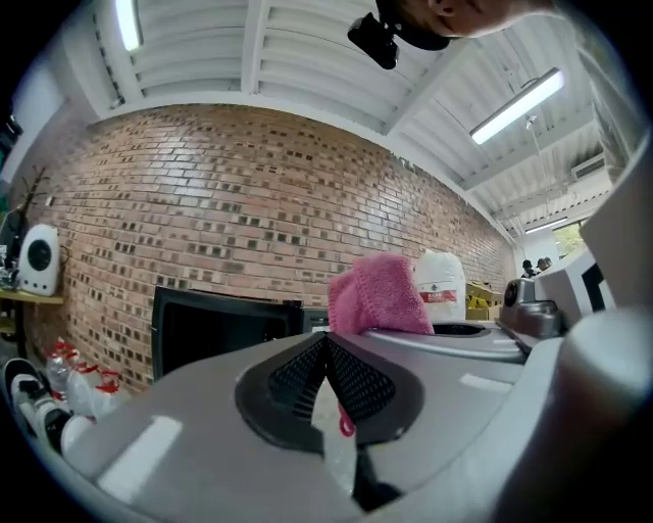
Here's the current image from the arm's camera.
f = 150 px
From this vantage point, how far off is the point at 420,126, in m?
1.256
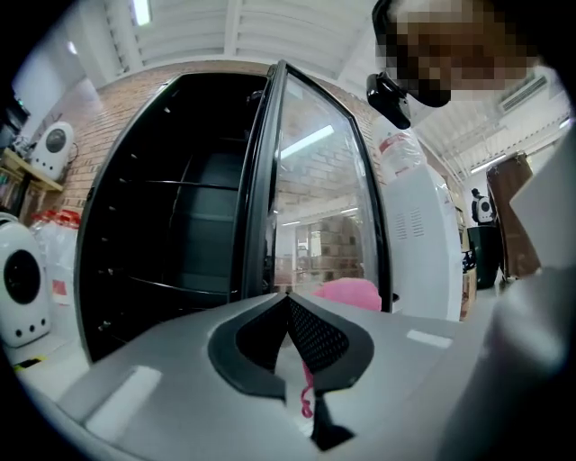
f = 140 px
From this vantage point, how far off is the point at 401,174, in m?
0.537
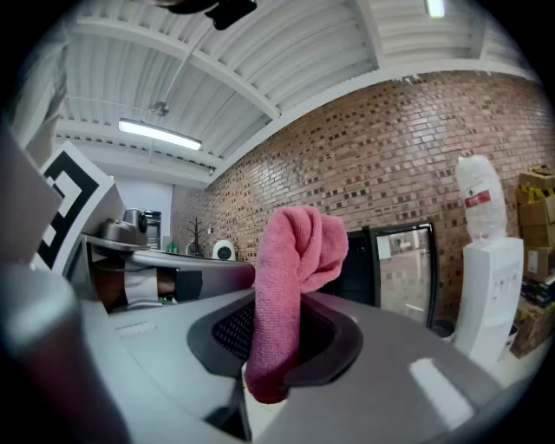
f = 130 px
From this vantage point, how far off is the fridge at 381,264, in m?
0.516
